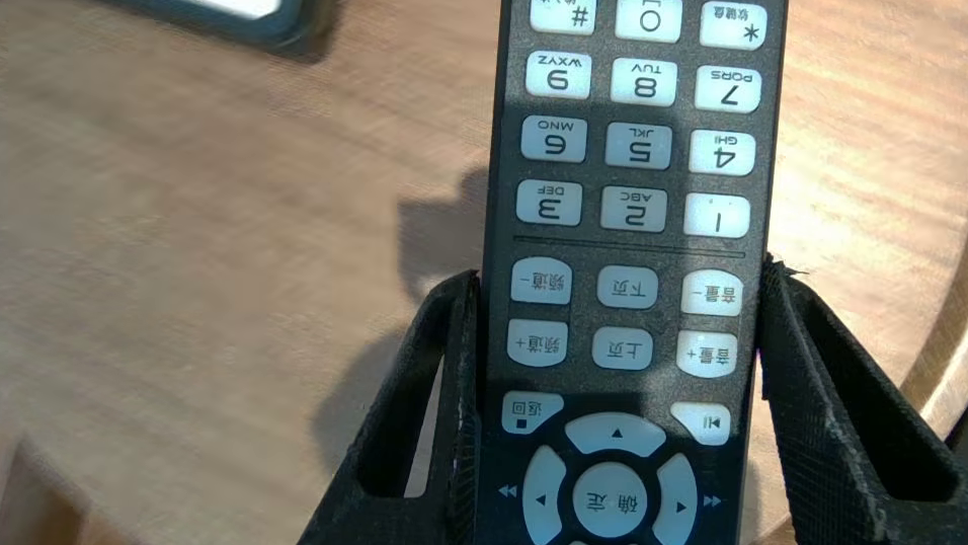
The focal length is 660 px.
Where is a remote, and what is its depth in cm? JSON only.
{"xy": [645, 2], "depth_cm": 9.2}
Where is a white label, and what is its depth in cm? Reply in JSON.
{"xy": [645, 78], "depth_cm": 9.3}
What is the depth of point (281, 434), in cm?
24.0
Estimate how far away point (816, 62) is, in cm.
20.9
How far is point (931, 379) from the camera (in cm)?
20.8
